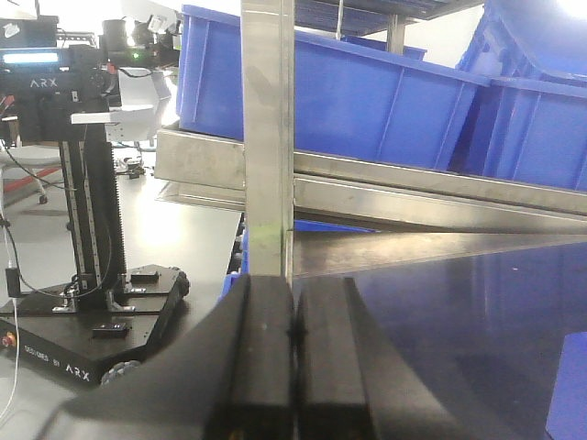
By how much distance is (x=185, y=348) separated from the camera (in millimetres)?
79

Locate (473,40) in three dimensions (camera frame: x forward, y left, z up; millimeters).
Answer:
(835, -347, 292)

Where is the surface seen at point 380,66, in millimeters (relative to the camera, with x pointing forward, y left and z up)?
(654, -139, 193)

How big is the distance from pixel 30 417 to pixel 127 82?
86.9cm

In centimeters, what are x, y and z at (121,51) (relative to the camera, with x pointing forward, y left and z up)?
(106.9, 37.9, 34.8)

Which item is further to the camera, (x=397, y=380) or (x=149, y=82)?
(x=149, y=82)

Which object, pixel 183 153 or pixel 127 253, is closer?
pixel 183 153

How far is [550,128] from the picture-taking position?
65.7 cm

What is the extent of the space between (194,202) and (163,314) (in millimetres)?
890

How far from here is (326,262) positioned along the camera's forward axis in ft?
1.706

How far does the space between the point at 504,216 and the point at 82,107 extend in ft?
3.106

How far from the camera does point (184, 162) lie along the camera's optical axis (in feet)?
2.005

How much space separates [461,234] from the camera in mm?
621

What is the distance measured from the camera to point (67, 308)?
137.6 centimetres

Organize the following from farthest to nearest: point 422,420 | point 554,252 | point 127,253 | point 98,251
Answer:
1. point 127,253
2. point 98,251
3. point 554,252
4. point 422,420

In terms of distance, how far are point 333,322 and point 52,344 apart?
1.362 meters

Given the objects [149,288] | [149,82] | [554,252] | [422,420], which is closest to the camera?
[422,420]

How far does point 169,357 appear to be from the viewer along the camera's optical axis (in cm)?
7.7

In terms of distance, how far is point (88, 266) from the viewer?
1331 millimetres

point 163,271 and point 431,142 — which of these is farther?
point 163,271

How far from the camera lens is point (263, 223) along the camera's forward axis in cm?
57.9

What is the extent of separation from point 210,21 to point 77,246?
0.943 metres

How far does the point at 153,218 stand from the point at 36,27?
1.501 meters
